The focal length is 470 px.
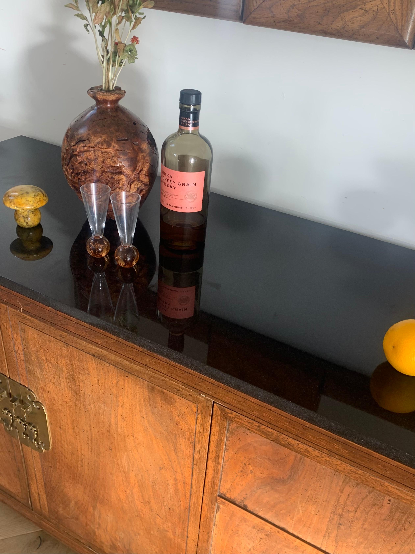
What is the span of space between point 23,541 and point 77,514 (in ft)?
1.03

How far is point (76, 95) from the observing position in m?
1.25

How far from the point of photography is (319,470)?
0.67 metres

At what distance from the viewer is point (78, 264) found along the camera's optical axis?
0.87 m

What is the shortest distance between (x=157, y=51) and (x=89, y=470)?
93cm

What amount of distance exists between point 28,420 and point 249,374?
56 cm

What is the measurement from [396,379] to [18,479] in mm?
930

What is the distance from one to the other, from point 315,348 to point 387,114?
508 mm

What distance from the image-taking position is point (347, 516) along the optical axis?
0.69 m

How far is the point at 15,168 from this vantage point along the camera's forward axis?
1166mm

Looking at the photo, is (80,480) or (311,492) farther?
(80,480)

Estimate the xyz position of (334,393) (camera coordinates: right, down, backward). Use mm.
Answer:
(175, 161, -650)

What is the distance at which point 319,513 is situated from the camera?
28.0 inches

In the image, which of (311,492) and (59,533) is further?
(59,533)

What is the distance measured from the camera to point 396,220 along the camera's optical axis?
1.01 m

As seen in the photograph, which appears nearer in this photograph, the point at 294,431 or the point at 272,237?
the point at 294,431

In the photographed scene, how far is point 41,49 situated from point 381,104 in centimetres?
87

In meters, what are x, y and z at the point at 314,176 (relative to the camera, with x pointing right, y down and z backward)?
(0.24, -0.22, -1.05)

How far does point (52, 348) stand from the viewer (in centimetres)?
85

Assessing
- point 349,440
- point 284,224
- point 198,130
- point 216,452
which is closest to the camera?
point 349,440

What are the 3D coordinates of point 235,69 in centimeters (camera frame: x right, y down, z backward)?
(6, -45, -102)

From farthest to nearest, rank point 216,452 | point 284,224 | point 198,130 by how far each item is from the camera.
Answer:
point 284,224, point 198,130, point 216,452

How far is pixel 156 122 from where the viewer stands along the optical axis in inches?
46.1
